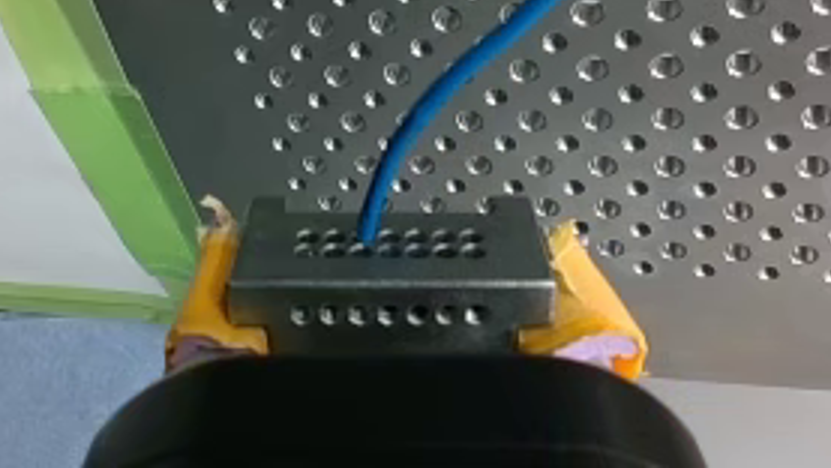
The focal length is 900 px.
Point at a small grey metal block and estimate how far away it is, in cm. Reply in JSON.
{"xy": [433, 292], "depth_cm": 11.0}
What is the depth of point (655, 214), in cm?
30.7
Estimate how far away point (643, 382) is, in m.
0.376
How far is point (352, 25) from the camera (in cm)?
28.1
